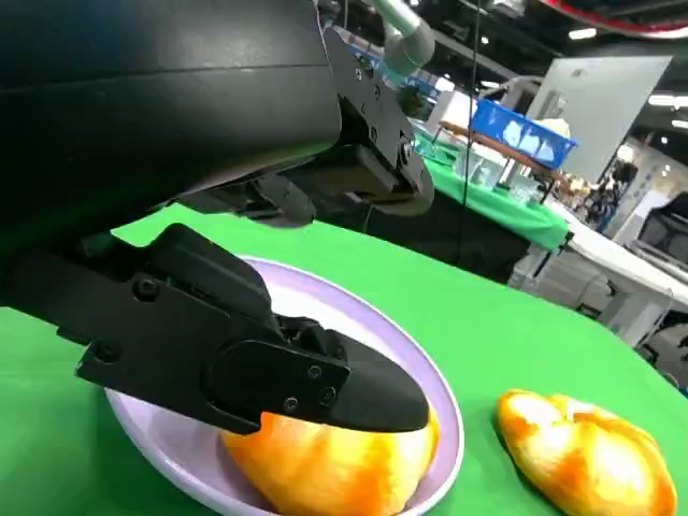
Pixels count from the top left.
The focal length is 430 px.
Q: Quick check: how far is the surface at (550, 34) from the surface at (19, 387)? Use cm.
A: Somewhere around 644.9cm.
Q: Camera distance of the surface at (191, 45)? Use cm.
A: It's about 6.0cm away.
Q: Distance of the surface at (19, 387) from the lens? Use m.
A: About 0.172m.
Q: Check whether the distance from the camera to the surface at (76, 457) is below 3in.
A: no
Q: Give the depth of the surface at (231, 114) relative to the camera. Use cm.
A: The depth is 6.5cm.
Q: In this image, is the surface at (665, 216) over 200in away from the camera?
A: no
